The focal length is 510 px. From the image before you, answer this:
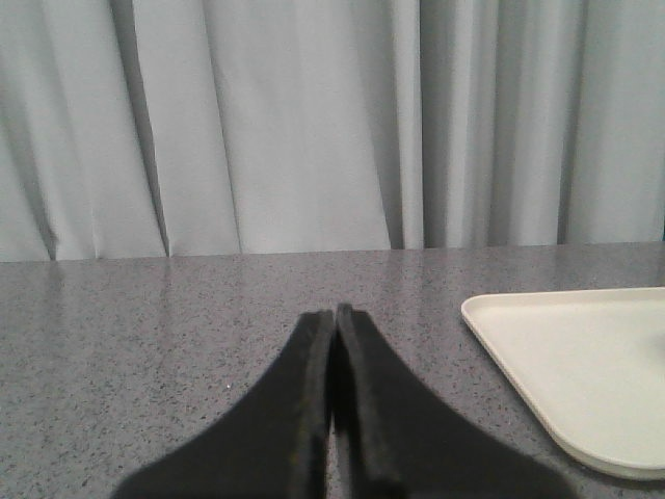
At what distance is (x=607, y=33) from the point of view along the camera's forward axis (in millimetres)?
620

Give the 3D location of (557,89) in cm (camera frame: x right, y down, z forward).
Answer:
(26.8, -16.3, 61.4)

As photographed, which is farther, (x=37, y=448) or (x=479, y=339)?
(x=479, y=339)

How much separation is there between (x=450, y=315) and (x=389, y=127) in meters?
0.277

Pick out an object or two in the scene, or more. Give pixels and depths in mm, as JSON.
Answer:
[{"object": "plate", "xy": [582, 364], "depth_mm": 349}]

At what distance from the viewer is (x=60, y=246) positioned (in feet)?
2.086

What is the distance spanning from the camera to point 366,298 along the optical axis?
48.4 cm

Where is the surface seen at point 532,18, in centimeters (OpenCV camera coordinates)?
(23.6, -24.6, 60.8)

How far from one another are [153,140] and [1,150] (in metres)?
0.173

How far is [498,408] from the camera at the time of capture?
0.306 meters

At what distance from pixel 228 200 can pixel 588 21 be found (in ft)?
1.613

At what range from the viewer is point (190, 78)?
23.12 inches

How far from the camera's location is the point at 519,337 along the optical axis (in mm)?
391

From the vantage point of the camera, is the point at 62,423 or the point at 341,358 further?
the point at 62,423

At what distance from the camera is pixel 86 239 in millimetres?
635

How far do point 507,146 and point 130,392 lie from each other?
1.708 feet

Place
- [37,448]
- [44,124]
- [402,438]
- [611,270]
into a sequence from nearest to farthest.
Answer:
1. [402,438]
2. [37,448]
3. [611,270]
4. [44,124]

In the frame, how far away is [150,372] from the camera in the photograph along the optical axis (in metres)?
0.358
